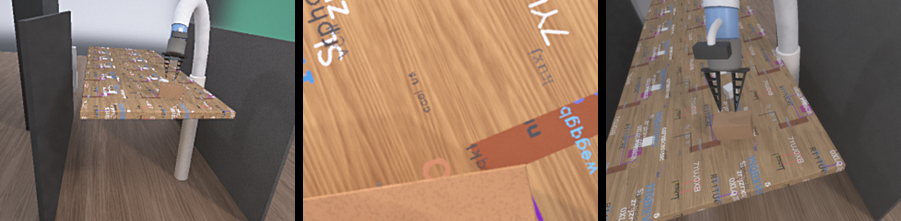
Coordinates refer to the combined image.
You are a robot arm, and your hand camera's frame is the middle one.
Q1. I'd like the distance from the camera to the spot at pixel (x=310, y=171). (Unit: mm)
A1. 237

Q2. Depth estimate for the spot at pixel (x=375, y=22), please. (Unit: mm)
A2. 254

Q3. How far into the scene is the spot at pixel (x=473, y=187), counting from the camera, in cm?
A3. 18.9

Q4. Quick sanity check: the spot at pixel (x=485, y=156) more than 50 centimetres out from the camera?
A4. no

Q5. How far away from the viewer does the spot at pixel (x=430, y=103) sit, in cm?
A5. 25.1

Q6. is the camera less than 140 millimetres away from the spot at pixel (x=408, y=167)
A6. no

